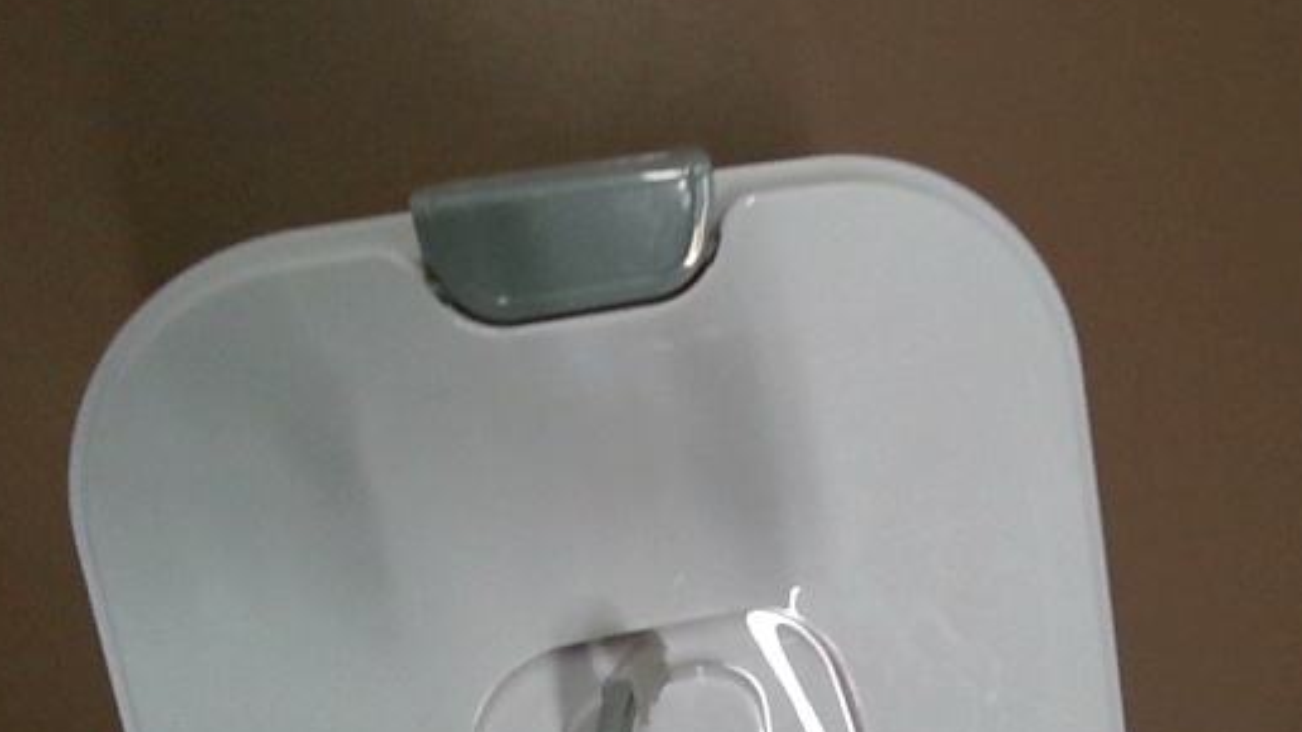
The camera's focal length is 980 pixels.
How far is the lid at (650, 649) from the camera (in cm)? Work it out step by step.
Physical size ~ 24.1 cm
Edges: (121, 710), (1106, 598)
Size in pixels = sqrt((1106 - 121)**2 + (710 - 598)**2) = 991 px
Distance = focal length * physical size / size in pixels = 980 * 24.1 / 991 = 23.8 cm
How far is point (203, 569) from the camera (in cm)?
21.8
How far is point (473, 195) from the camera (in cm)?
21.5
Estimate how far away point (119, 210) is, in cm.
34.8
